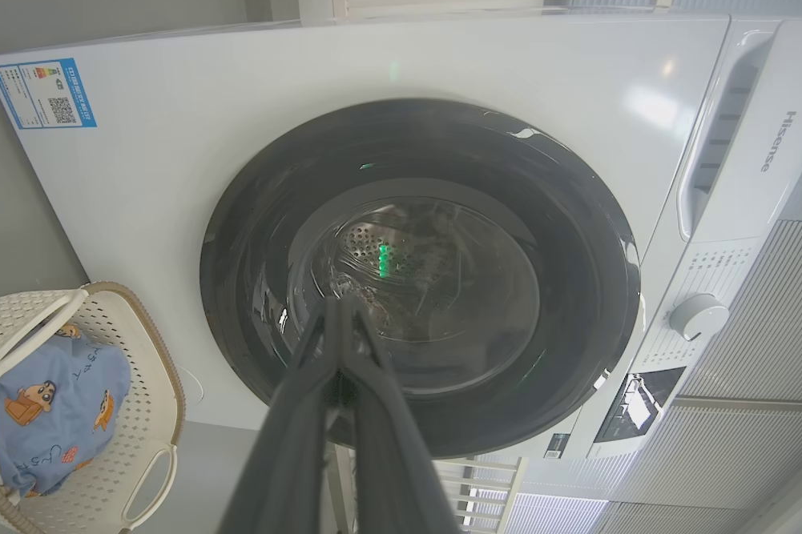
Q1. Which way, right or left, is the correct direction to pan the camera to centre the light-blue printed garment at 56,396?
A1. Left.

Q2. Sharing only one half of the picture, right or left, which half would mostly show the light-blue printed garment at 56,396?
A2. Left.

